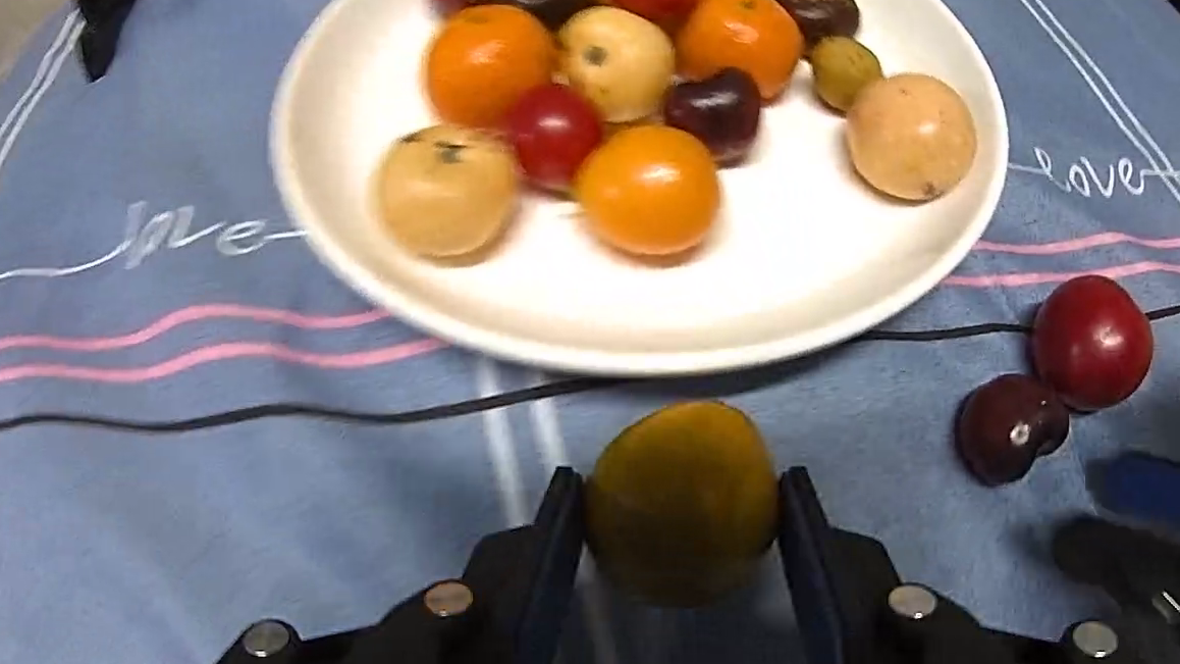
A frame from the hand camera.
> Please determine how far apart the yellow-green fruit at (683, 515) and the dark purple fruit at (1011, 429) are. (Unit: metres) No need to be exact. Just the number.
0.10
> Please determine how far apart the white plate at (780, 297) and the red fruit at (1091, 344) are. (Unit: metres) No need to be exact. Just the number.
0.09
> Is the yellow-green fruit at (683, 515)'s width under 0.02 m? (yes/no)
no
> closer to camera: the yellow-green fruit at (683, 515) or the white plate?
yellow-green fruit
